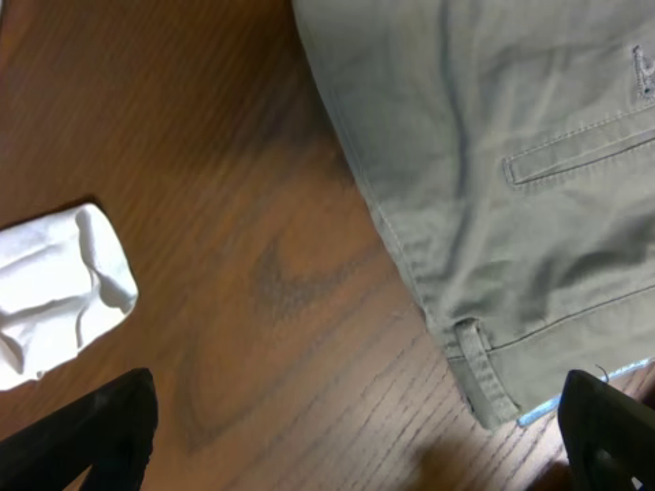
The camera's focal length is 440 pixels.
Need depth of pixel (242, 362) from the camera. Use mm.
I'd say 245 mm.

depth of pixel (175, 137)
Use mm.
Around 241 mm.

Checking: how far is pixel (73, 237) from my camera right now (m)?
Somewhere near 0.254 m.

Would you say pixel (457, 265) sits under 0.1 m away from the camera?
Nope.

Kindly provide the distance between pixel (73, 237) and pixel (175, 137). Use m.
Somewhere around 0.082 m.

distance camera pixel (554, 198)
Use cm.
Looks like 19.6 cm.

